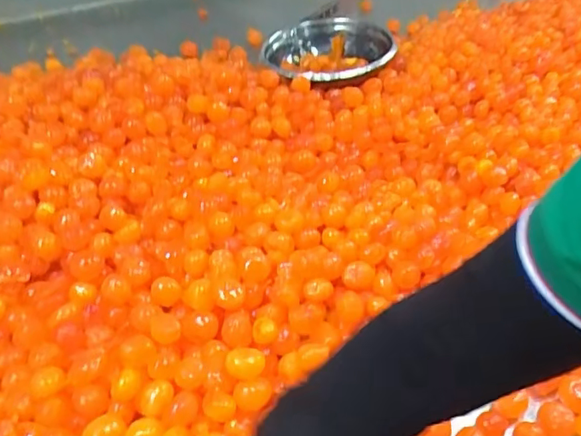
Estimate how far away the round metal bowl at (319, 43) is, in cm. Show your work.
Endpoints: (260, 59), (397, 45)
True span ≈ 24.2 cm
Span in the image = √((397 − 260)² + (59 − 45)²) = 138 px
Focal length ≈ 520 px
Distance from the camera = focal length × true span / span in the image = 520 × 24.2 / 138 = 91.2 cm
